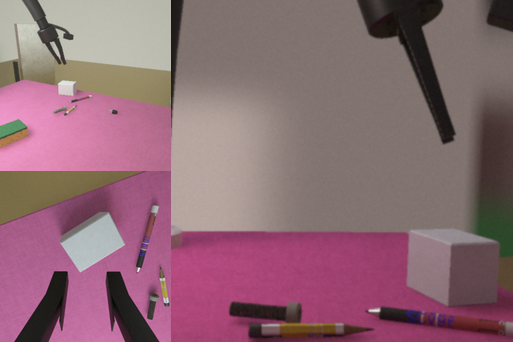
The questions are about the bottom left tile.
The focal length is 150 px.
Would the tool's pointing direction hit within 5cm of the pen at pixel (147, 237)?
Nope.

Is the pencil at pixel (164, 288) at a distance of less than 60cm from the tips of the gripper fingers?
Yep.

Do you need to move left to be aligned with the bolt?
Nope.

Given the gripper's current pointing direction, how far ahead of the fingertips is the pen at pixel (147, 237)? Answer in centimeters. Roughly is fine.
About 14cm.

